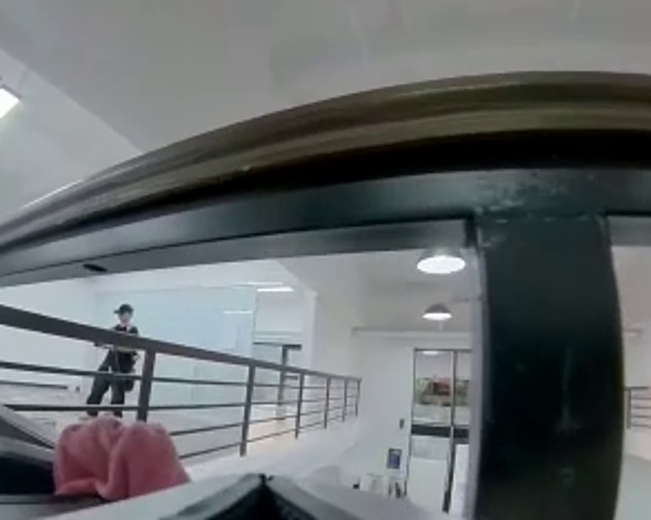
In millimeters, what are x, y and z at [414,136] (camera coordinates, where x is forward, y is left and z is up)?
(148, -39, 54)

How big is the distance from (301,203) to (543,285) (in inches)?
4.41

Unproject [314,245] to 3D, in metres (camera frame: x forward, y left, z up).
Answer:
(0.183, 0.006, 0.008)

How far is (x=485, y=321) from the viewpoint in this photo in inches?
5.00

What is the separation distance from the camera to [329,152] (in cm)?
15.8

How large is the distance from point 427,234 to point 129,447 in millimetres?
178

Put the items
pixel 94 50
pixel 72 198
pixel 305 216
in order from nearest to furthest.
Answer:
1. pixel 305 216
2. pixel 72 198
3. pixel 94 50

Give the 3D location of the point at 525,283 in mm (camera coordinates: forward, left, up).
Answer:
(128, -80, -7)

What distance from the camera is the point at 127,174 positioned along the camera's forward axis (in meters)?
0.204

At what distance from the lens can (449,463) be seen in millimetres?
5913

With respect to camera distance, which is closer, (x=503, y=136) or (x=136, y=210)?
(x=503, y=136)

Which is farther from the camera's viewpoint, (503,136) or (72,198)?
(72,198)

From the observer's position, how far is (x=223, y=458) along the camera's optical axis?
2262mm

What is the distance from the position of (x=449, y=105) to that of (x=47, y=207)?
304mm

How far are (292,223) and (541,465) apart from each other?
150mm

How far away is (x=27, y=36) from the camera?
3.303ft

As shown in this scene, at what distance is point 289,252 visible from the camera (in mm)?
193

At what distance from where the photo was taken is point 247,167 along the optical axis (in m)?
0.172

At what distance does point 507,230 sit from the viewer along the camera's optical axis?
136mm

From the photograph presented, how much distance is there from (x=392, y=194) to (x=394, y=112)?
0.039 m

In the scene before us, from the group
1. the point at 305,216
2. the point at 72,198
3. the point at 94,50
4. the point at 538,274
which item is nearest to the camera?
the point at 538,274

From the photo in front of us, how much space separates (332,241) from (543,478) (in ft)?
0.459

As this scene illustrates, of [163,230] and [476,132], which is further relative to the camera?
[163,230]
